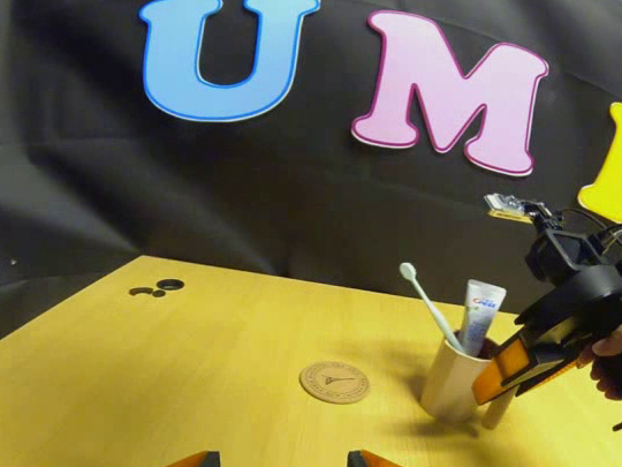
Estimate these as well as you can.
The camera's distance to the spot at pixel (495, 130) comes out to 61.4 centimeters.
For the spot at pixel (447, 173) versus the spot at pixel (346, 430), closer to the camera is the spot at pixel (346, 430).
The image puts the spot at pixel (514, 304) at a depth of 72.9 centimeters.
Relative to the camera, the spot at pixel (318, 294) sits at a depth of 74.8 centimeters.
